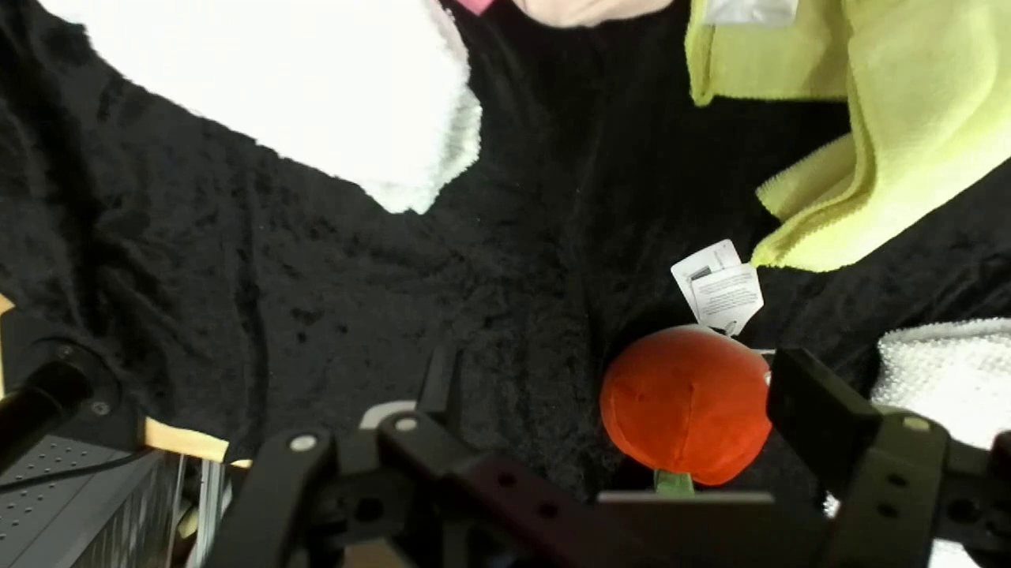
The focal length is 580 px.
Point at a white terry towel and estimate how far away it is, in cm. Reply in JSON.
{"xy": [332, 77], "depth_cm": 19.7}
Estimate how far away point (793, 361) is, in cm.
14.7
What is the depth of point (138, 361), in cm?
31.9
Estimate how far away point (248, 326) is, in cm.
31.1
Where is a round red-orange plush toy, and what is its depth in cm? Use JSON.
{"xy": [685, 389], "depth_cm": 25.7}
